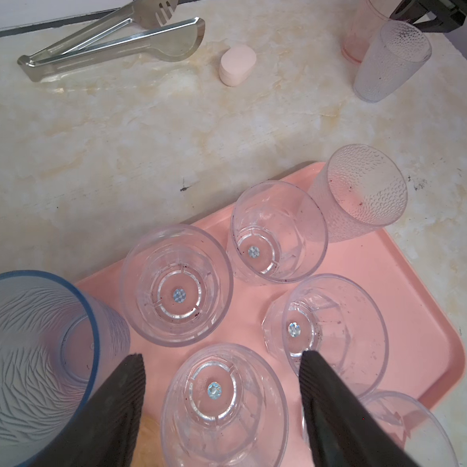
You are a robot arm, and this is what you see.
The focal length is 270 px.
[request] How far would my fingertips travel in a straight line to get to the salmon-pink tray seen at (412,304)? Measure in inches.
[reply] 12.3 inches
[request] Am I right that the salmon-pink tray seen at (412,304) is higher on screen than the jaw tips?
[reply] yes
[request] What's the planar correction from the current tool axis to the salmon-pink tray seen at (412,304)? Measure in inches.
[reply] 8.9 inches to the right and 5.3 inches down
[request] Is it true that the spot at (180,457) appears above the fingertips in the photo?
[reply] no
